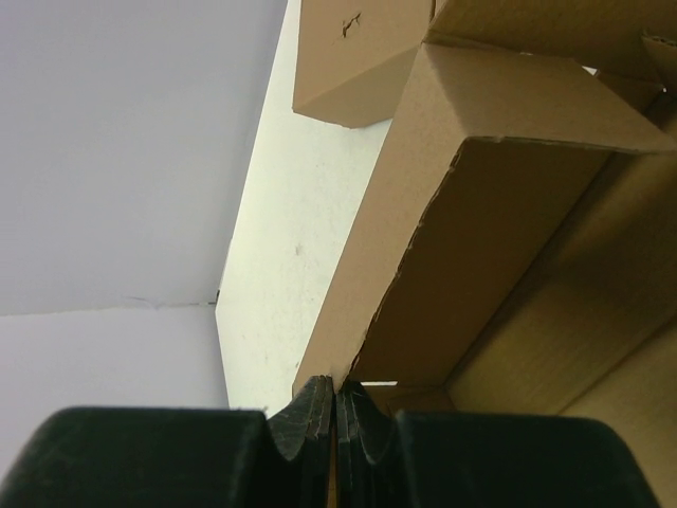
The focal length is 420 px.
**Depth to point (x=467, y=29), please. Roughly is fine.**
11 cm.

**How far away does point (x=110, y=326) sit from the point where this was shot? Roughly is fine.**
87 cm.

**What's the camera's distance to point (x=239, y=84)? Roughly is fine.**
60 cm.

